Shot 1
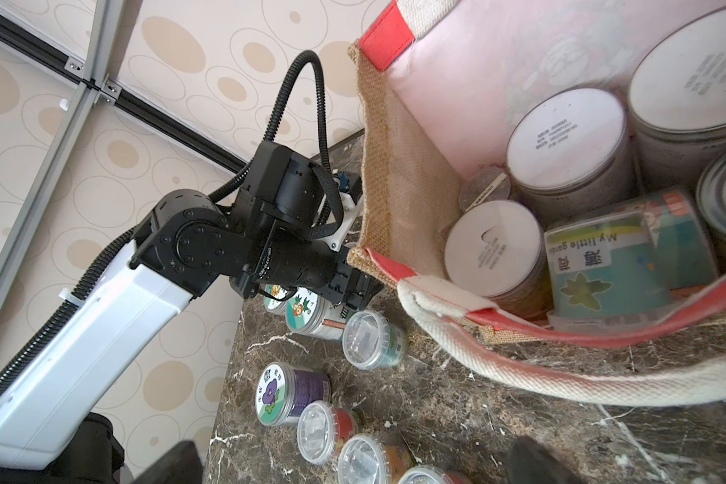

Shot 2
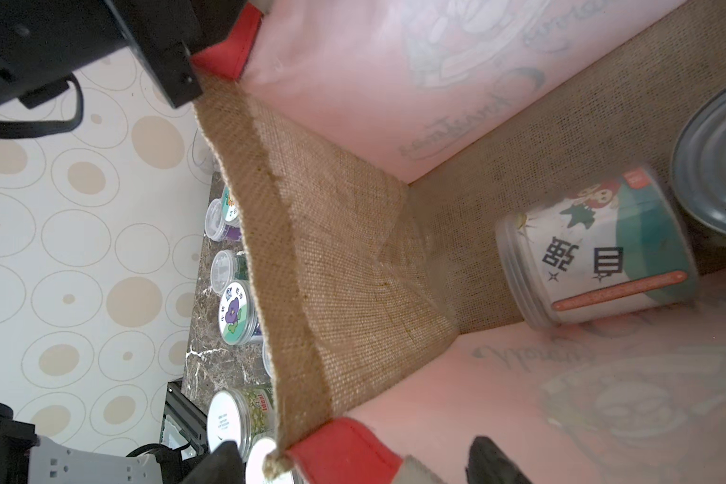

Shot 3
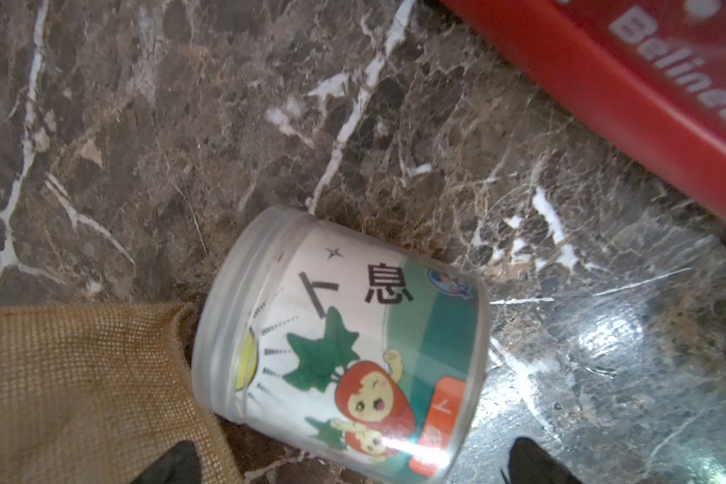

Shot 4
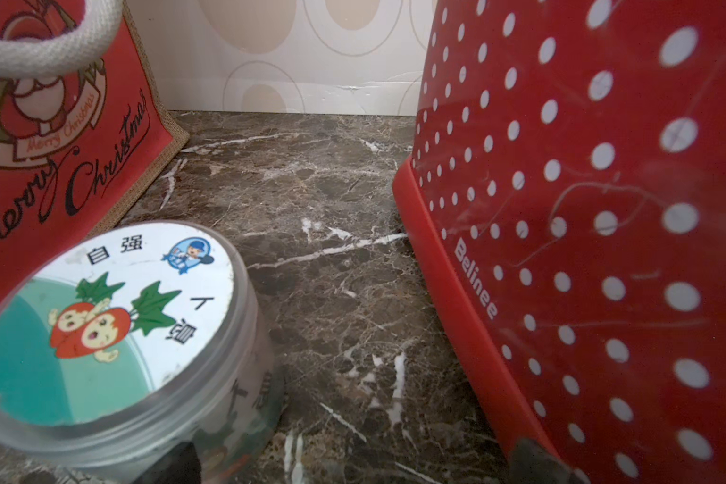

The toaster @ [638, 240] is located 94 mm from the end effector's fingertips.
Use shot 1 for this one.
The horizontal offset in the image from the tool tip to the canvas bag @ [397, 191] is 29 mm to the right.
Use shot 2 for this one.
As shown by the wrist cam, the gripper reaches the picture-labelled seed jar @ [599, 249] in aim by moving up.
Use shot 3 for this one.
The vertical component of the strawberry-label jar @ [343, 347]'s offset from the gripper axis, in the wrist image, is 26 mm up.
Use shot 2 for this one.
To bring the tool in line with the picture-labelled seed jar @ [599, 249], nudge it right.
